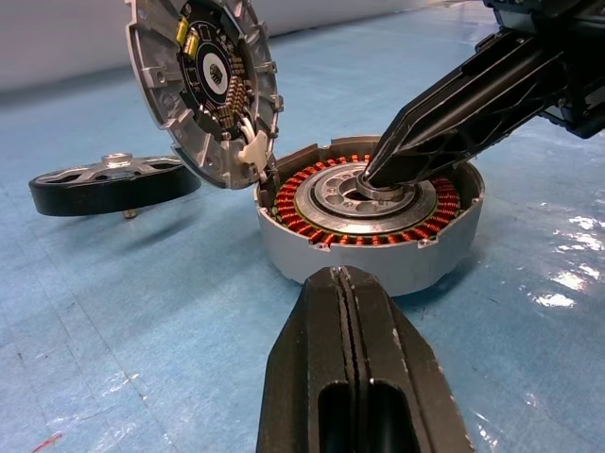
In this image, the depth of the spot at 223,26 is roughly 15.2 cm.
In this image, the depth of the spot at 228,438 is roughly 10.8 cm.
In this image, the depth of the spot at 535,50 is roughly 12.1 cm.
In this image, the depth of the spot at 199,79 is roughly 13.8 cm.
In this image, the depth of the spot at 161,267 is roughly 17.1 cm.
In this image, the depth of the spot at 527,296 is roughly 14.4 cm.
